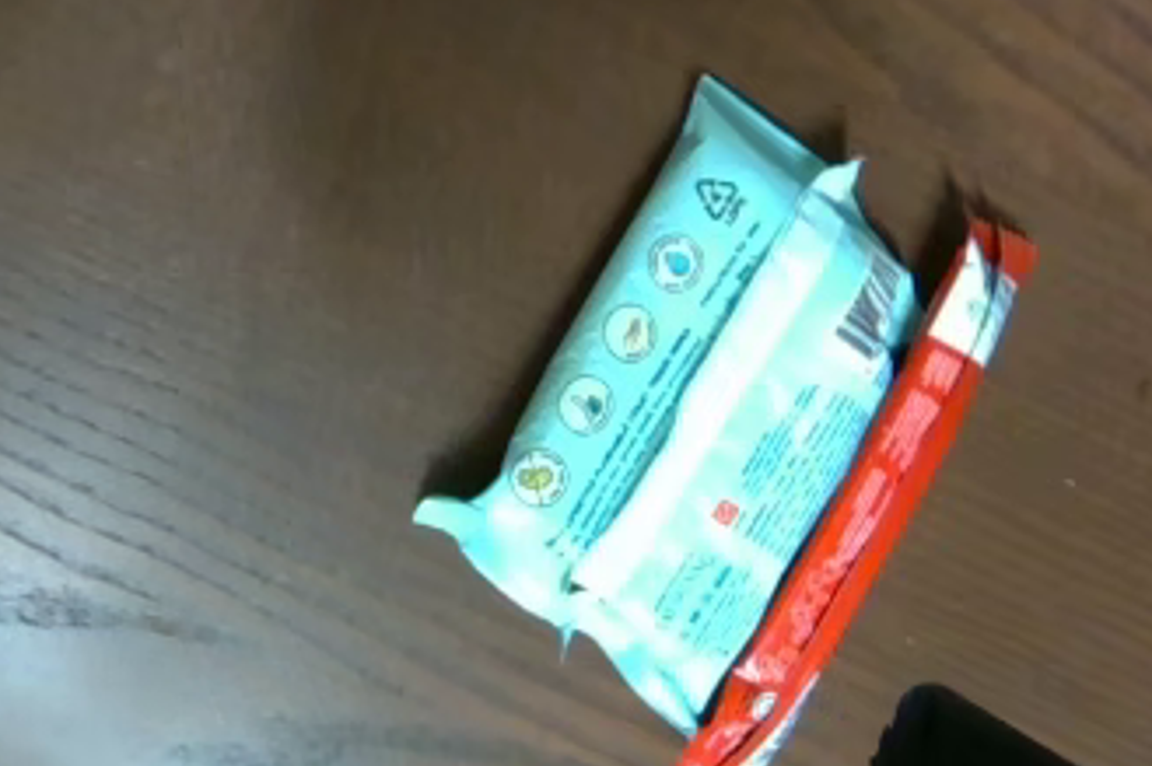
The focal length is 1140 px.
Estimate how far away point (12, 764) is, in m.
0.27
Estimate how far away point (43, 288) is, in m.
0.26
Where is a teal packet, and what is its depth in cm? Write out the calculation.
Pixel: (719, 376)
Edges: (551, 623), (855, 166)
Span in the image = sqrt((855 - 551)**2 + (623 - 166)**2) = 549 px
True span ~ 12.7 cm
Distance = focal length * true span / span in the image = 1140 * 12.7 / 549 = 26.4 cm
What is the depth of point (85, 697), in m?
0.27
